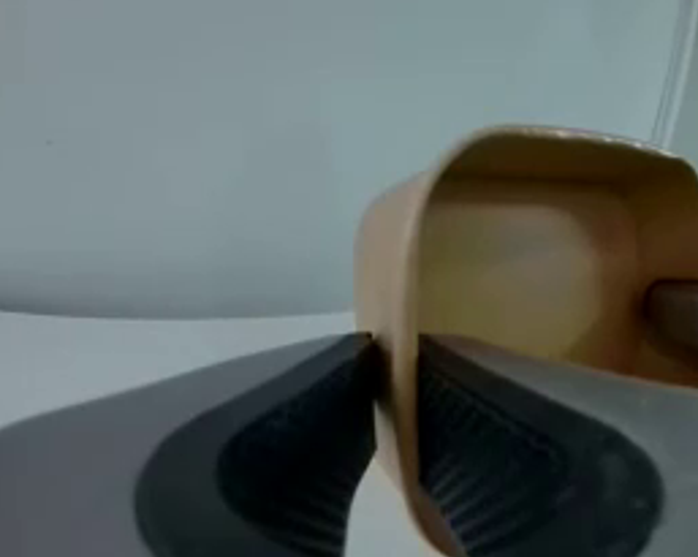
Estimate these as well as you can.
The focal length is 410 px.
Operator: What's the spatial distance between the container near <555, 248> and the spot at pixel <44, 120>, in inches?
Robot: ~21.4 inches
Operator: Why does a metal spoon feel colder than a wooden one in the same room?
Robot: Metal conducts heat away from your hand faster than wood does.
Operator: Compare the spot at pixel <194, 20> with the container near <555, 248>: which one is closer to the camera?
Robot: The container near <555, 248>
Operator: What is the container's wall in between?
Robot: The two dark gripper jaws
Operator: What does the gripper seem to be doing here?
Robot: Gripping a container by its wall
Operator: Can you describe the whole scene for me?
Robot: A gripper with two dark, ridged pads is closed on the wall of a tan, open container with rounded corners. What looks like a fingertip reaches in at the right edge. Behind them are a plain pale blue-grey backdrop and a white surface.
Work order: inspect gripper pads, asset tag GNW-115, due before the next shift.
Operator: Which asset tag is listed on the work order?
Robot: GNW-115
